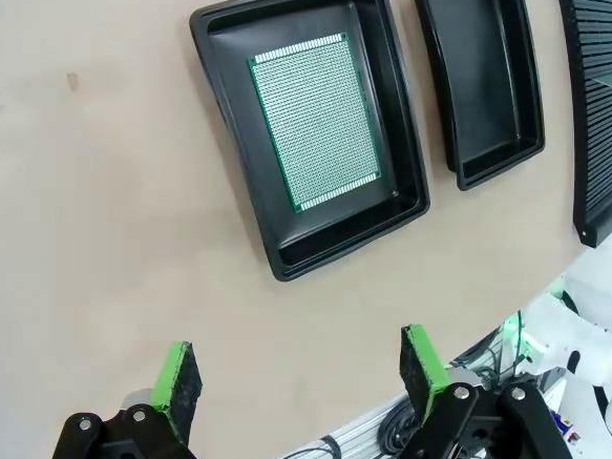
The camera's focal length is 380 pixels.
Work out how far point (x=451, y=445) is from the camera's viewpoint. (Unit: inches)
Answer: 3.0 in
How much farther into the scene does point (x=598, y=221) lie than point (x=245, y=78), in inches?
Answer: 8.1 in
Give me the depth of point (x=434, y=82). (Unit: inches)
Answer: 11.7 in
